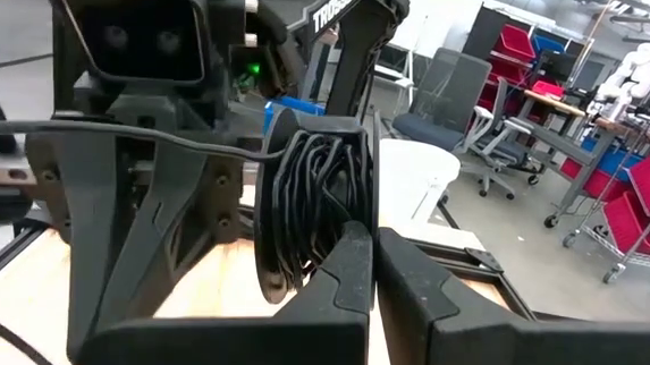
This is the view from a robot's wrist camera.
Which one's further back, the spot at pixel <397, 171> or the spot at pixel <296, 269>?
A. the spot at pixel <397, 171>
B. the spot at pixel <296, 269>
A
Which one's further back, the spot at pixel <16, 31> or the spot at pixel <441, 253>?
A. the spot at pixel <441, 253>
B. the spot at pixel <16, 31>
B
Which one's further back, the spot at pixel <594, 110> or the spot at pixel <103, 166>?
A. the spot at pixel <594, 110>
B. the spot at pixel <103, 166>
A
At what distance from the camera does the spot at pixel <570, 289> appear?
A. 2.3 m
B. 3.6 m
A
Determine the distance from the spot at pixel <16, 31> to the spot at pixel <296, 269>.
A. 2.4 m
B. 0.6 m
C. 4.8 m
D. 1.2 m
C
